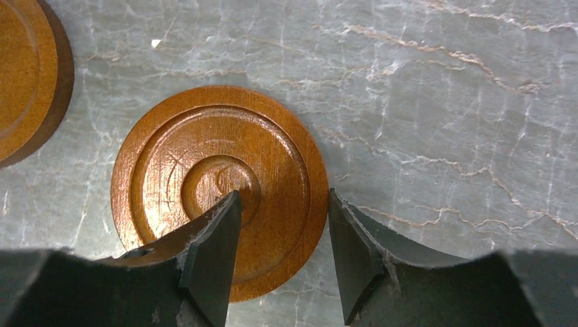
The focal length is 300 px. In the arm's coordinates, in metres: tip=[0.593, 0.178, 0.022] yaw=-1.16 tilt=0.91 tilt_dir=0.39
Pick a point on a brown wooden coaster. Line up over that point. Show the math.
Brown wooden coaster: at (217, 142)
Going straight down, the gripper lands at: (284, 197)
Gap right in the image ≈ -0.034 m
Gap up in the image ≈ 0.028 m
Image right, in the arm's axes = (cos(yaw), sin(yaw)) = (cos(-1.16), sin(-1.16)) = (0.399, -0.917)
Image up, in the arm's axes = (-sin(yaw), cos(yaw)) = (0.917, 0.399)
Move = gap right * image right + gap up * image up = -0.034 * (0.399, -0.917) + 0.028 * (0.917, 0.399) = (0.012, 0.042) m
Target = tip + move = (0.593, 0.178) + (0.012, 0.042) = (0.605, 0.220) m
Length of the move = sqrt(0.012^2 + 0.042^2) = 0.044 m
Lined up before the move (within 0.02 m)? 0.044 >= 0.02, so no
